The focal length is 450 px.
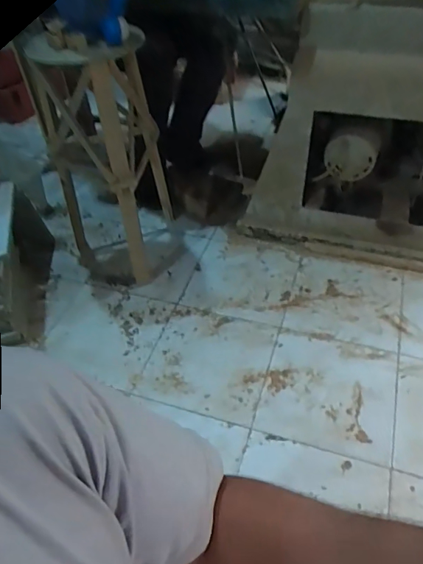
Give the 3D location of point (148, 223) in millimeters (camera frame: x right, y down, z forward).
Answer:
(-214, -199, 1520)

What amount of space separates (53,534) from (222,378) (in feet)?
2.890

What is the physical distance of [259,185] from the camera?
1397mm

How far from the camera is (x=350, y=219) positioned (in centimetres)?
132.8

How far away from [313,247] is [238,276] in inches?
10.05

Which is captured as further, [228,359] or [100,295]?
[100,295]

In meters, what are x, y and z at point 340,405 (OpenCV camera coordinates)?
(0.297, 0.285, 1.031)

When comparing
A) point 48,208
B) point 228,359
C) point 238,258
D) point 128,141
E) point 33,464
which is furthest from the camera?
point 48,208

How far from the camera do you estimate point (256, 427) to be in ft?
3.295

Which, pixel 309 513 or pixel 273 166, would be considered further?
pixel 273 166

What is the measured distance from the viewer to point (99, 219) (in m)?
1.559

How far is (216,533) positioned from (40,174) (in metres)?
1.577

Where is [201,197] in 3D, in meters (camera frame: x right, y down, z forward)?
(-0.034, -0.292, 1.546)

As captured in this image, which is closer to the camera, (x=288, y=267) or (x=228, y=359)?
(x=228, y=359)

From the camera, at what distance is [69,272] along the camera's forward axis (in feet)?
4.493

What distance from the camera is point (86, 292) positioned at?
1325 mm

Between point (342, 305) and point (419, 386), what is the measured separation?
29.0cm

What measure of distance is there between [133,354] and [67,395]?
0.906 meters

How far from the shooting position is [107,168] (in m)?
1.036

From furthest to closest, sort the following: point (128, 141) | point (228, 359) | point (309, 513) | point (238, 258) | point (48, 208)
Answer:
point (48, 208), point (238, 258), point (128, 141), point (228, 359), point (309, 513)

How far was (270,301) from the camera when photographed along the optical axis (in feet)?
4.141

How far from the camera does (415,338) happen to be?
1.152m

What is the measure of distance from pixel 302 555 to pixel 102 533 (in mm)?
174
